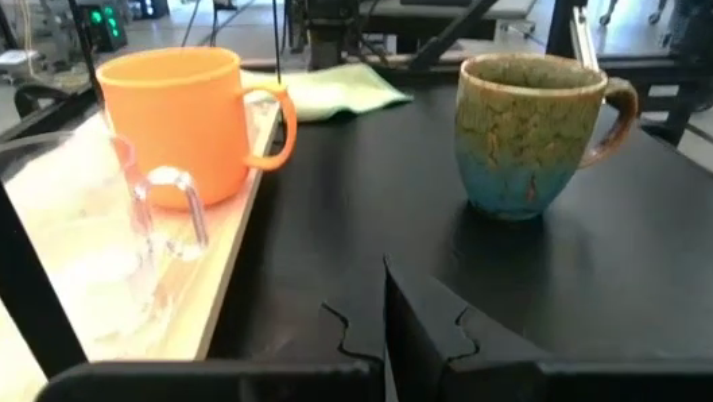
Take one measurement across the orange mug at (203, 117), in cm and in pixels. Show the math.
True span ≈ 10.8 cm
Opposite edges: (169, 49), (239, 189)
Span in pixels = √((239 − 169)² + (189 − 49)²) = 157 px
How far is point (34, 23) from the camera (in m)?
3.594
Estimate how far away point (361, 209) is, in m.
0.365
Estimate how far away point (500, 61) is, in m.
0.346
